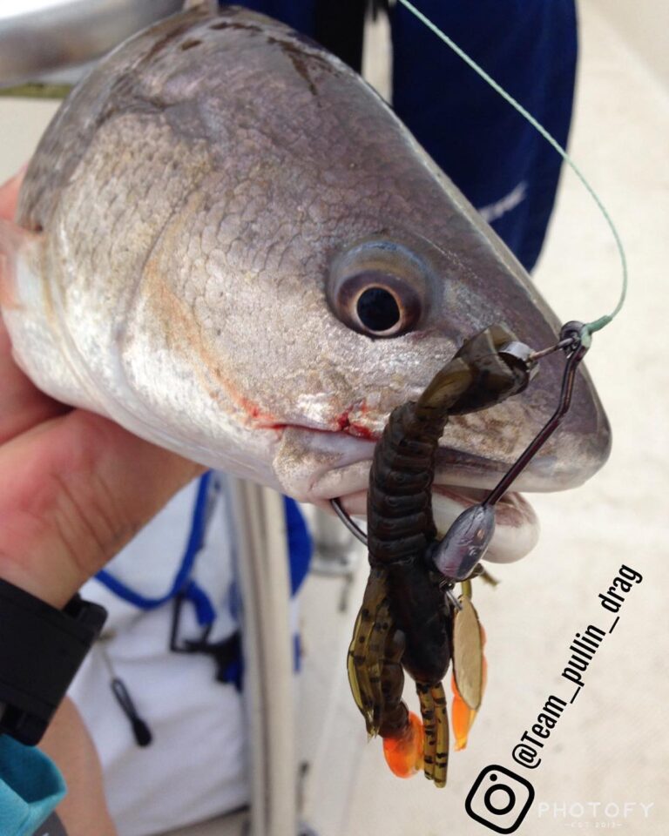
Judging by the image, how wide do you think the soft plastic crawfish lure at pixel (430,562) is?

About 2.6 centimeters.

How far does the camera sit from the fishing hook at pixel (539,440)?

About 22.6 centimeters.

Guess the length of the soft plastic crawfish lure at pixel (430,562).

About 7.9 centimeters.

